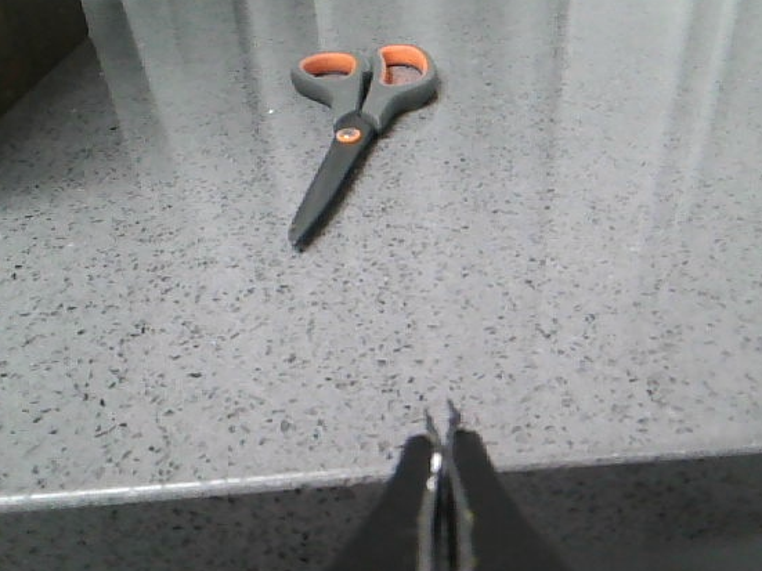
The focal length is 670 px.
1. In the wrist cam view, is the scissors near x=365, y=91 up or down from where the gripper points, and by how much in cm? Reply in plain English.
Should be 5 cm up.
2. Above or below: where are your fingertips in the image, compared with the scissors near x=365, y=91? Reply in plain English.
In the image, the fingertips are below the scissors near x=365, y=91.
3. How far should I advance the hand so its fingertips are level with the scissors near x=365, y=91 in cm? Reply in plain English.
Roughly 27 cm ahead of the tips.
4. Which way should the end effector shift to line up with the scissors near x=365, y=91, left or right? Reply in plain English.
Should be left.
